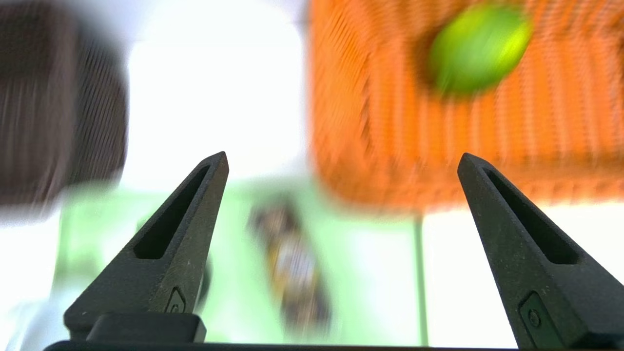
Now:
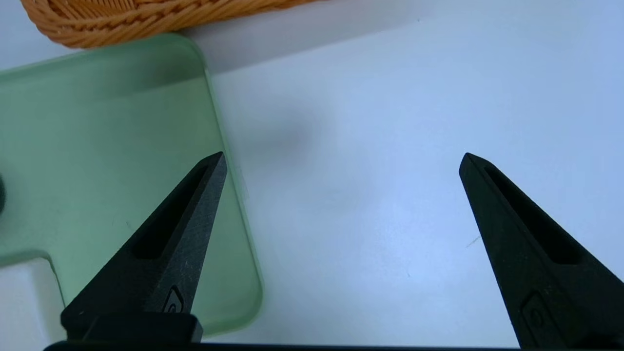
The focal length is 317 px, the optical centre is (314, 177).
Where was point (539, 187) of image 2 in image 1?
out of view
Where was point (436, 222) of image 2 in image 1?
out of view
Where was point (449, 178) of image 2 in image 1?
out of view
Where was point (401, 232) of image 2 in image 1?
out of view
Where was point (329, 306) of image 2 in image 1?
out of view
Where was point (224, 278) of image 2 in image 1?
out of view
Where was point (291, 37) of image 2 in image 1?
hidden
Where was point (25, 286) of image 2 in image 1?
out of view
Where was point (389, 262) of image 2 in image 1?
out of view
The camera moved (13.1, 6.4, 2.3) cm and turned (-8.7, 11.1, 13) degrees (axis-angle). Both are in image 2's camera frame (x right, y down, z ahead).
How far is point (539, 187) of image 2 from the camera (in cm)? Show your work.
Match in image 1: out of view, so can't triangulate
Depth ≈ 29.2 cm
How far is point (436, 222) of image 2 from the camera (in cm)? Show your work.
Match in image 1: out of view, so can't triangulate
Depth ≈ 29.1 cm
